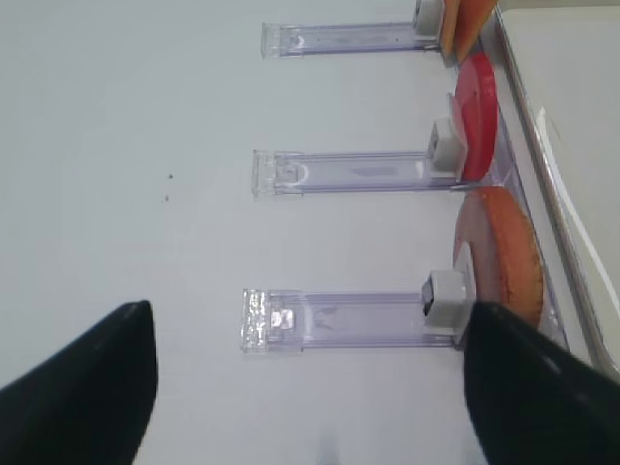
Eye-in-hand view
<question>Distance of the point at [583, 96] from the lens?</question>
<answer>Around 0.422m.</answer>
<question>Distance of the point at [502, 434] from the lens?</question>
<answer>Around 0.102m.</answer>
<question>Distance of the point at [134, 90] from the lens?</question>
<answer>Around 0.448m.</answer>
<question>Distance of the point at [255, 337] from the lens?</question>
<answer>Around 0.331m.</answer>
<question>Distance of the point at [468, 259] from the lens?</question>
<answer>Around 0.286m.</answer>
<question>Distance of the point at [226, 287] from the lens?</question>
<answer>Around 0.349m.</answer>
